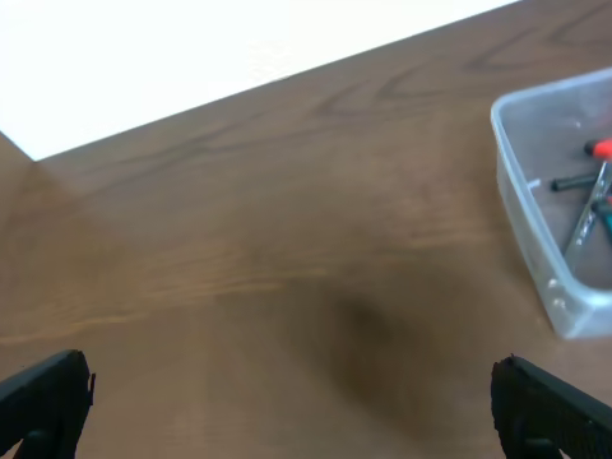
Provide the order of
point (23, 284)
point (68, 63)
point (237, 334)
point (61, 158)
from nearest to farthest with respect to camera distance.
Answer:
point (237, 334) → point (23, 284) → point (68, 63) → point (61, 158)

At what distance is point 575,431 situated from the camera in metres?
0.069

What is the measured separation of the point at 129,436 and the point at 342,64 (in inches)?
20.76

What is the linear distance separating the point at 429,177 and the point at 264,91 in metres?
0.302

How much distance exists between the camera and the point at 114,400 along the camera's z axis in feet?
1.300

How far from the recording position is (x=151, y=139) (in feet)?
2.077

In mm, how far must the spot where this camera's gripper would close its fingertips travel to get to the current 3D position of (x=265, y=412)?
284

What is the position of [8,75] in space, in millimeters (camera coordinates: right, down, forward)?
(-424, -219, 570)

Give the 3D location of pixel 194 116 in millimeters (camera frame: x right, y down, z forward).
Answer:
(-172, -174, 633)

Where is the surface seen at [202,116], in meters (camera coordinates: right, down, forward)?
(-0.159, -0.172, 0.627)

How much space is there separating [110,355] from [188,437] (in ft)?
0.449

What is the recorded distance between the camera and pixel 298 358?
36.8cm

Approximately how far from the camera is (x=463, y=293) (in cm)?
36.0

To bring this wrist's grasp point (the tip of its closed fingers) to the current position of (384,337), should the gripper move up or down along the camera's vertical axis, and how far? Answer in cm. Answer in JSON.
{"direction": "down", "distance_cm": 5.8}

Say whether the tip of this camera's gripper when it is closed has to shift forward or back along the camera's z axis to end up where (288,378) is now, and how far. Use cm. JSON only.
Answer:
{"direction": "forward", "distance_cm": 26.6}

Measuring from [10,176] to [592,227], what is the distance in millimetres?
777

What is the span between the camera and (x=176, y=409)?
1.225 ft

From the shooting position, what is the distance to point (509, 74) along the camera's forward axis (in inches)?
19.25

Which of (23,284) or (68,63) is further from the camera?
(68,63)

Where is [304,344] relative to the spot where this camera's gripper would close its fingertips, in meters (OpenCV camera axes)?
(0.002, 0.070, 0.279)

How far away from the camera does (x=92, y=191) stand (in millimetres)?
603

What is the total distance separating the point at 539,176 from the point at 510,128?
0.246 feet

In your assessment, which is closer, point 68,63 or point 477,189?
point 477,189

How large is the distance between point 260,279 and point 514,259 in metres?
0.238

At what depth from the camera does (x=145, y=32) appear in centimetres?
54.4

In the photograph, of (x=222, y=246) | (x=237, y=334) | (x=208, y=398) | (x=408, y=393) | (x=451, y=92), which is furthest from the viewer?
(x=451, y=92)

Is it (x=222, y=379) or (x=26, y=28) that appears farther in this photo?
(x=26, y=28)
